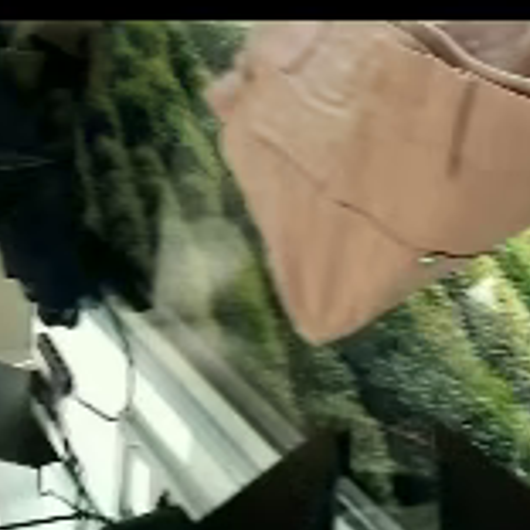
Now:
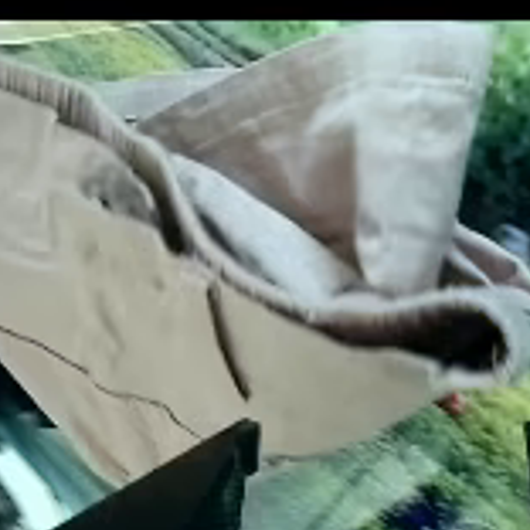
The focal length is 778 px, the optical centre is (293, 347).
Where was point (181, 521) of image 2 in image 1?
on the gripper
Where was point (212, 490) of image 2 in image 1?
on the gripper
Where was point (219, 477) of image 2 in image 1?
on the gripper
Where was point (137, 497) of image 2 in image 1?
on the gripper
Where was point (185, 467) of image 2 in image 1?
on the gripper
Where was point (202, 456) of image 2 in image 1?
on the gripper
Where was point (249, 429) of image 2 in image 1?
on the gripper
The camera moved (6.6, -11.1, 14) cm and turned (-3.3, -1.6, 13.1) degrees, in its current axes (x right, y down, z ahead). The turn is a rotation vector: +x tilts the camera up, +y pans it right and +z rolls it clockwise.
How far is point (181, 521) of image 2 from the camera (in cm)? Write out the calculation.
Match in image 1: it moves with the camera, so can't triangulate
Estimated depth ≈ 12.2 cm
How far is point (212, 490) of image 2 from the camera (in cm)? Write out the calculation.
Match in image 1: it moves with the camera, so can't triangulate
Estimated depth ≈ 13.5 cm
